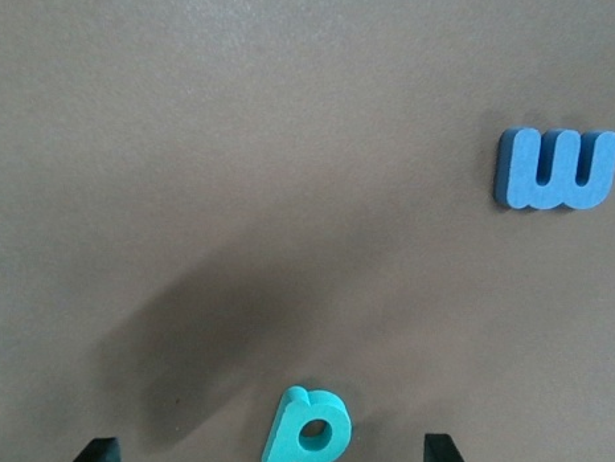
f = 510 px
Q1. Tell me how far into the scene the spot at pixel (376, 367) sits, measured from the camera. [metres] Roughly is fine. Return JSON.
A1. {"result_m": 0.17}

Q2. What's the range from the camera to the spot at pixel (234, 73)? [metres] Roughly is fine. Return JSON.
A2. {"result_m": 0.14}

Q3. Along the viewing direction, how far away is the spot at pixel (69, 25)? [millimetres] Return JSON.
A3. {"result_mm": 127}

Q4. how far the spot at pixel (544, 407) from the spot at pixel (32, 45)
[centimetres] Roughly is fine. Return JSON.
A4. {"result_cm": 20}

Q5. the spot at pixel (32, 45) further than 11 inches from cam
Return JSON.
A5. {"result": false}

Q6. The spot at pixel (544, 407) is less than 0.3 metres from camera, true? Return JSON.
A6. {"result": true}

